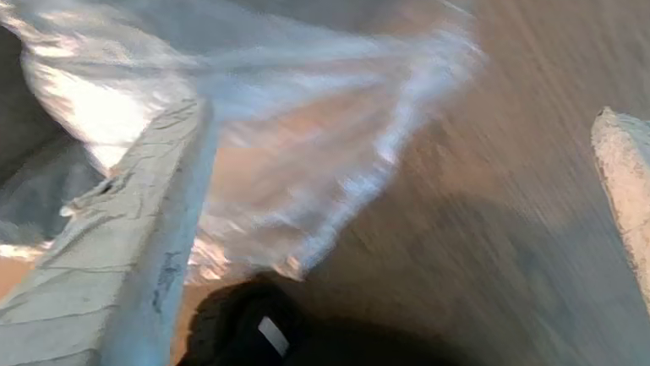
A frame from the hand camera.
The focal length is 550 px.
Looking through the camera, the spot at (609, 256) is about 50.2 cm away.
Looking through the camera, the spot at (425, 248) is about 58.3 cm away.
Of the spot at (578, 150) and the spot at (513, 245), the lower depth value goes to the spot at (578, 150).
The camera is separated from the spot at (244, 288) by 71.1 cm.
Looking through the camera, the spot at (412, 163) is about 52.5 cm away.
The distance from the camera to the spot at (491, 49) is 43.6 cm.
